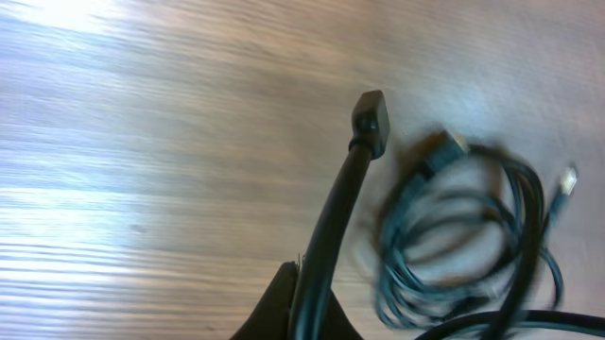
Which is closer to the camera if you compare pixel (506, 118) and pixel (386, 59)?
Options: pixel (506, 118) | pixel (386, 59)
pixel (386, 59)

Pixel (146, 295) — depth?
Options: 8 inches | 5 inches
8 inches

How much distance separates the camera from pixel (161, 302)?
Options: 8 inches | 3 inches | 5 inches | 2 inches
8 inches

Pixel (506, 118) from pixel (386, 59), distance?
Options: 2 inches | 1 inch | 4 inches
4 inches

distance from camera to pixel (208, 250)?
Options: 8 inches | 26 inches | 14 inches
8 inches

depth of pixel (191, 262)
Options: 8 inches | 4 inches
8 inches

